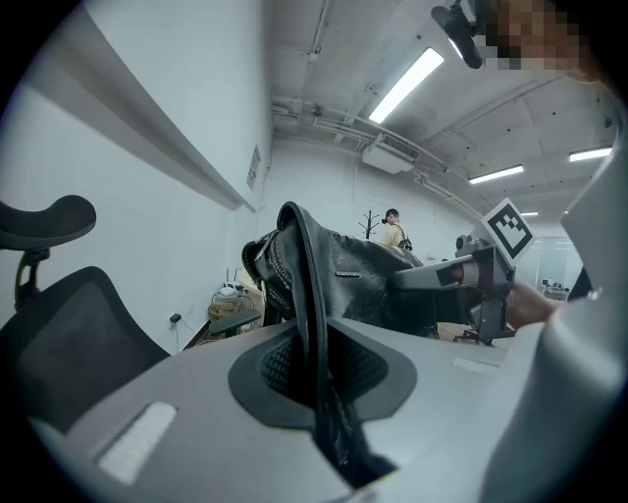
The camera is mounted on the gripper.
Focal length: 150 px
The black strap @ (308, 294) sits 0.09m from the camera.
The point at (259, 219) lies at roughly 2.35m from the camera.
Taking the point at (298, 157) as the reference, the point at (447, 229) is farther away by 0.98m.
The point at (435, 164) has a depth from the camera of 2.42m.
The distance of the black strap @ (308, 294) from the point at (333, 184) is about 2.88m.
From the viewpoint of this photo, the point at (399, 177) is 2.98m away.
